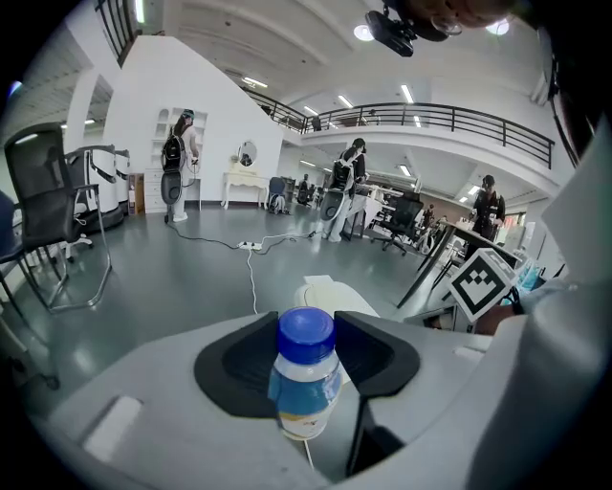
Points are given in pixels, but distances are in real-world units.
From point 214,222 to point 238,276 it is 1.38 m.
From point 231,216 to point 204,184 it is 1.18 m.
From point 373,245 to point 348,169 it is 1.40 m.
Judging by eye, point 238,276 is 1.00 m from the camera.
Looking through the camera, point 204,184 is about 2.59 m away.
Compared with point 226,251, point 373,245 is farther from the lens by 1.21 m.
